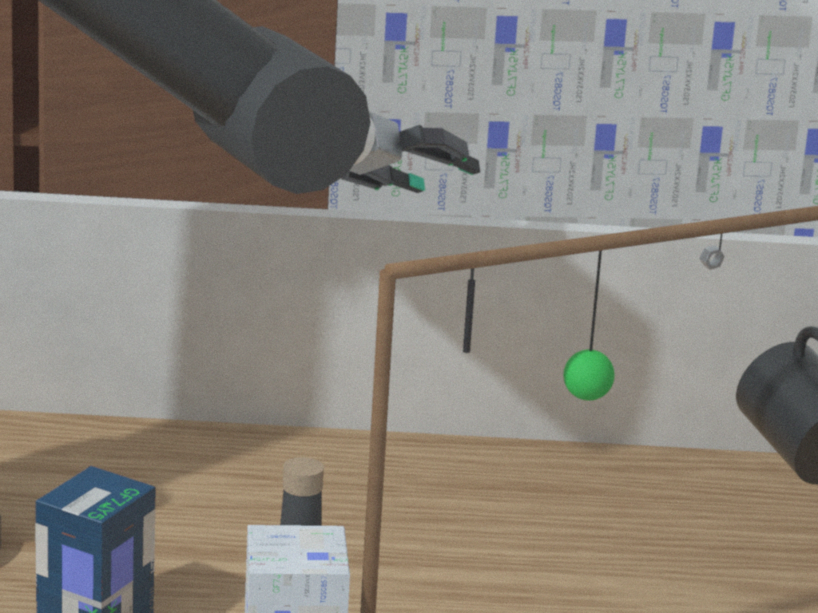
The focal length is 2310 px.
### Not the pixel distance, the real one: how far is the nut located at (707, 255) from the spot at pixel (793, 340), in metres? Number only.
0.49

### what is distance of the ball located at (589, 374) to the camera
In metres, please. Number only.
1.77

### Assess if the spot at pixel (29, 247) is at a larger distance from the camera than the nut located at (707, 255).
Yes.

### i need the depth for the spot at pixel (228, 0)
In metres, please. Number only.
2.64

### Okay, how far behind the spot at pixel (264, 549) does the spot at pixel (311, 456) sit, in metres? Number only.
0.58

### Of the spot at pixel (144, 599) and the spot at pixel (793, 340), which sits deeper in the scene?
spot at pixel (793, 340)

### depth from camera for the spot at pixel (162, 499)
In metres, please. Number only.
2.14

